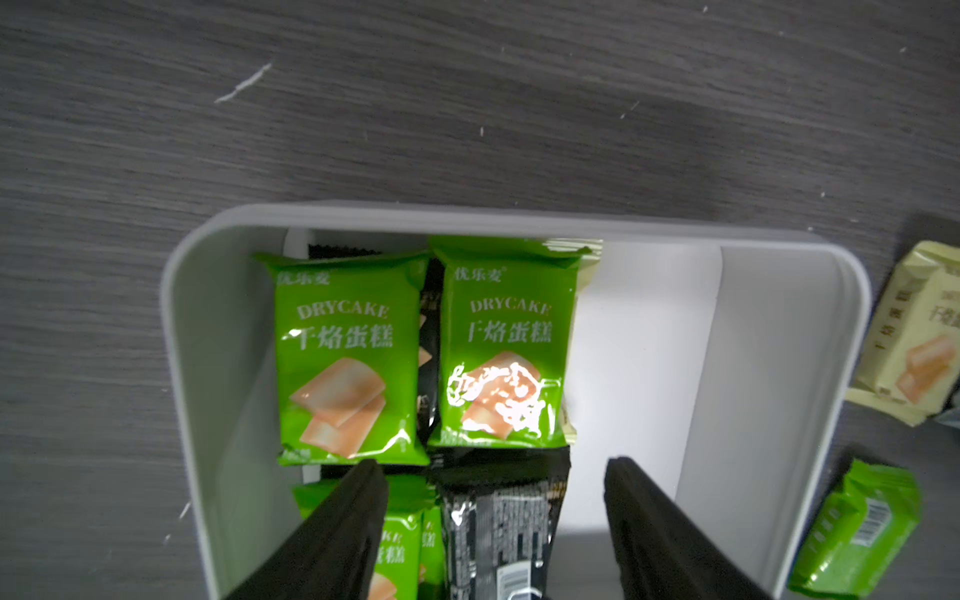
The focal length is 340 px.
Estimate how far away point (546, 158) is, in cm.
13.0
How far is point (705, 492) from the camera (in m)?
0.150
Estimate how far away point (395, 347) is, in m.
0.109
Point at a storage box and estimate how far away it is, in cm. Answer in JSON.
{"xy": [721, 317], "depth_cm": 14.8}
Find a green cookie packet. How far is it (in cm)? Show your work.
Location: (508, 301)
Edge pixels: (441, 341), (568, 344)
Apparent size = √((568 - 441)² + (344 - 341)²) = 127 px
Actual size ≈ 4.3 cm
Distance = focal length × actual size / apparent size = 340 × 4.3 / 127 = 11.5 cm
